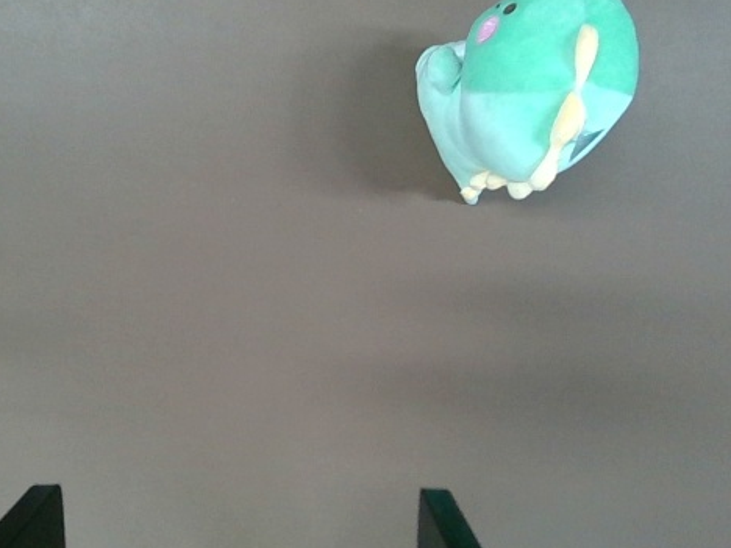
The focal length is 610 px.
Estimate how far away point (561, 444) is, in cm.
60.0
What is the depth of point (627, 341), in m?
0.572
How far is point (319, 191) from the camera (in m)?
0.546
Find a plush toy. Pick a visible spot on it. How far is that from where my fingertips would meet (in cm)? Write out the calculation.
Where the fingertips would meet: at (246, 503), depth ≈ 16.4 cm
Plush toy: at (520, 97), depth ≈ 36.1 cm
Forward = object depth - fingertip depth = 36.1 - 16.4 = 19.7 cm
Right of the fingertips ≈ 15.1 cm
Down from the fingertips ≈ -17.1 cm
Total distance = sqrt(forward^2 + right^2 + down^2) = sqrt(19.7^2 + 15.1^2 + (-17.1)^2) = 30.1 cm
